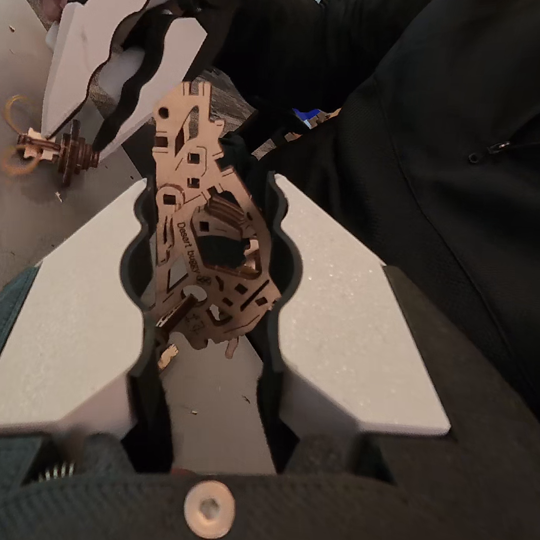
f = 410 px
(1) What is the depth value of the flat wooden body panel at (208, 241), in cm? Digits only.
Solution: 13.3
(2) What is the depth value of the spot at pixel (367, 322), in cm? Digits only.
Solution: 8.4
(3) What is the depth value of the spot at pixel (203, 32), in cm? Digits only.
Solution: 22.1
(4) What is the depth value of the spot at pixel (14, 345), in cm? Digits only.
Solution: 7.1
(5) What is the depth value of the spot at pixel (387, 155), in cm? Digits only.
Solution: 33.9
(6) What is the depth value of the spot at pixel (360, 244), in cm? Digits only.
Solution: 10.4
